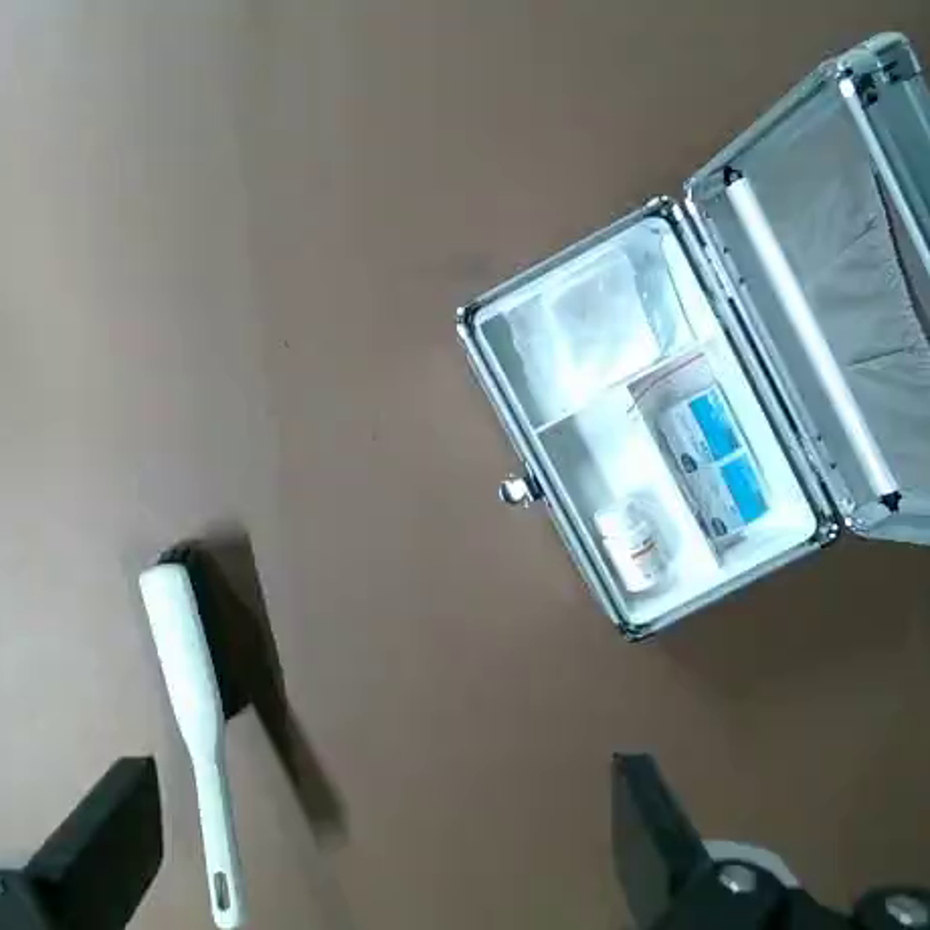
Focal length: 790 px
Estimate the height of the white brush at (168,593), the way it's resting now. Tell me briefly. I'd say 3.2 in.
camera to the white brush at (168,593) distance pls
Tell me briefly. The camera is 23.7 in from the white brush at (168,593).
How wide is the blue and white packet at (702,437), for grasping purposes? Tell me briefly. Around 1.9 in, I'd say.
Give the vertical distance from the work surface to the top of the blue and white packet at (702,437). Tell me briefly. Its top is 3.4 in up.
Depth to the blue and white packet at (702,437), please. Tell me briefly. Around 20.9 in.
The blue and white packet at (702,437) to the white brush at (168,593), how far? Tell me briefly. About 16.1 in.
